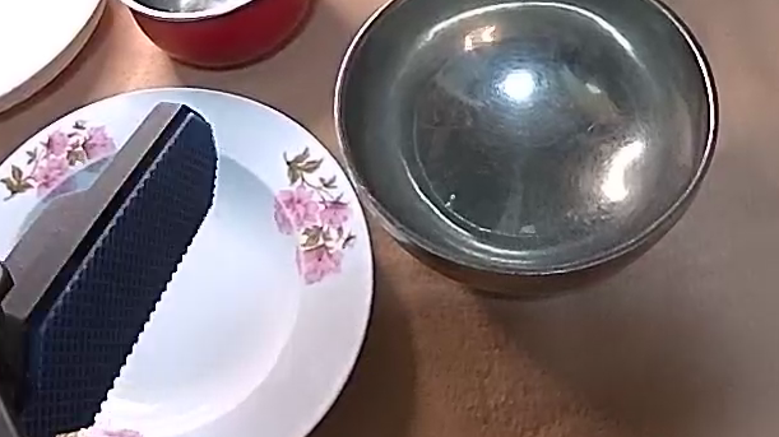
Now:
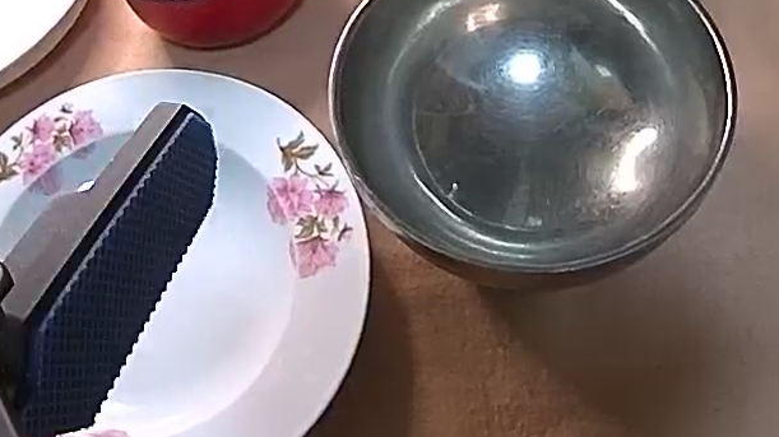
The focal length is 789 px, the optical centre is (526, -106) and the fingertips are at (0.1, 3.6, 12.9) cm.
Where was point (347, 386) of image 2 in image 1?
[350, 385]
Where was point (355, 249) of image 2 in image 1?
[358, 256]
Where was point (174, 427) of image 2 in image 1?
[184, 425]
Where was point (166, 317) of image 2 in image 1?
[169, 318]
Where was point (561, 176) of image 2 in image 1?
[554, 186]
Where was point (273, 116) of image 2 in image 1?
[280, 132]
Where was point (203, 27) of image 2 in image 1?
[211, 47]
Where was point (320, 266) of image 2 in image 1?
[325, 273]
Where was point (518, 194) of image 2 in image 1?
[512, 203]
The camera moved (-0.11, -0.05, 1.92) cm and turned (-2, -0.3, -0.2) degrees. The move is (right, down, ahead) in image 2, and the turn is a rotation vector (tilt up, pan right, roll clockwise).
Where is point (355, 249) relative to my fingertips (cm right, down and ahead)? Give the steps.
Same point in image 1: (358, 256)
Lens distortion: too large to triangulate
Estimated depth ≈ 26.5 cm
Right of the camera ≈ -6.3 cm
Down from the camera ≈ 13.1 cm
From the fingertips = (right, down, depth) - fingertips = (-6.3, 13.1, 26.5) - (0.1, 3.6, 12.9) = (-6.4, 9.5, 13.6) cm
Would closing now pinch that exact spot? no
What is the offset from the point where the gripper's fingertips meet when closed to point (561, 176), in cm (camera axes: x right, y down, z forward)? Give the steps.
Same point in image 1: (554, 186)
Lens distortion: too large to triangulate
Estimated depth ≈ 28.2 cm
Right of the camera ≈ 1.3 cm
Down from the camera ≈ 10.6 cm
From the fingertips = (right, down, depth) - fingertips = (1.3, 10.6, 28.2) - (0.1, 3.6, 12.9) = (1.2, 7.0, 15.3) cm
Would closing now pinch that exact spot? no
